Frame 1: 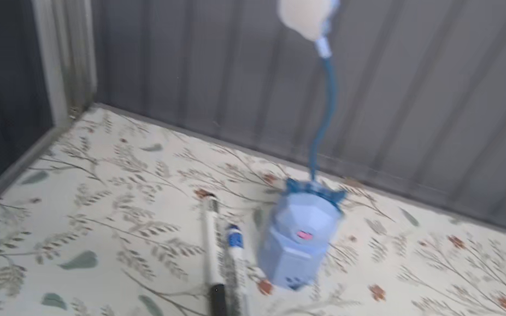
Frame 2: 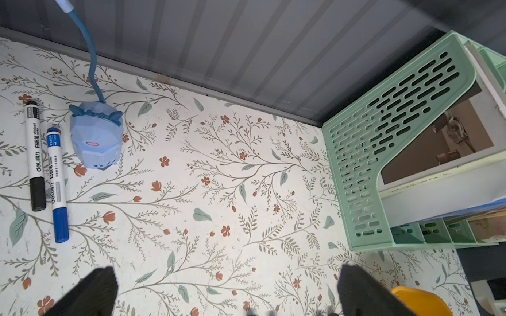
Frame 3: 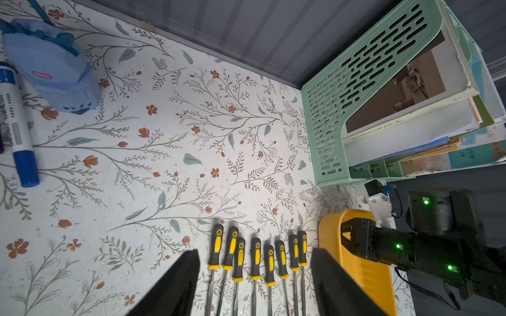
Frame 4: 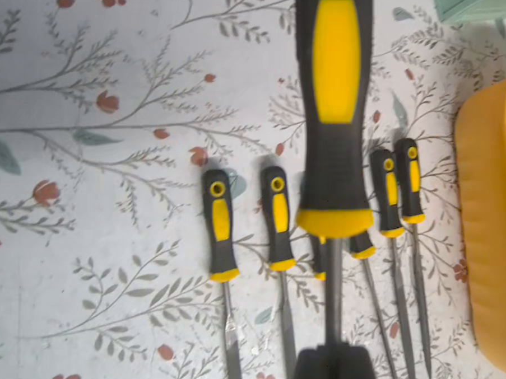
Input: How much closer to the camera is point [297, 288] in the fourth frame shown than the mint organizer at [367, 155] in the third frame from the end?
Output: 22.9cm
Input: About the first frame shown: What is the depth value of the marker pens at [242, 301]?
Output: about 31.7cm
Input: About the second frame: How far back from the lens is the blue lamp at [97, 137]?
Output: about 26.1cm
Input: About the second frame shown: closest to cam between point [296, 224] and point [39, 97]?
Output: point [39, 97]
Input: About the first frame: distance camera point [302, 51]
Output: about 43.5cm
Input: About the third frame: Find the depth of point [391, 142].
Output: about 33.0cm
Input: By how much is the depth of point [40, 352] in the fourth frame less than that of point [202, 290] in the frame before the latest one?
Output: 4.9cm
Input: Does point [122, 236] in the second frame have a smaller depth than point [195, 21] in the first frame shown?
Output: yes
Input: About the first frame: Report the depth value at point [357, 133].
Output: about 48.2cm
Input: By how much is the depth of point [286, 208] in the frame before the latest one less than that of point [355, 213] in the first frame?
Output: 7.6cm
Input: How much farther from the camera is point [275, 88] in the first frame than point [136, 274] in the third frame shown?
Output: 23.7cm
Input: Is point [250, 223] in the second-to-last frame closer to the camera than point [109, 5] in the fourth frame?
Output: no
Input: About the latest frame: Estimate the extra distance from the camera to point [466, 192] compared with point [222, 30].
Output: about 3.9cm
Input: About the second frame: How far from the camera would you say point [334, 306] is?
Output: about 43.8cm
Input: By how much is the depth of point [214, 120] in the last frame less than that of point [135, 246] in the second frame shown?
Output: 7.7cm
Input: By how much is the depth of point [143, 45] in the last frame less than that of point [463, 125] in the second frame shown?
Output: 13.0cm
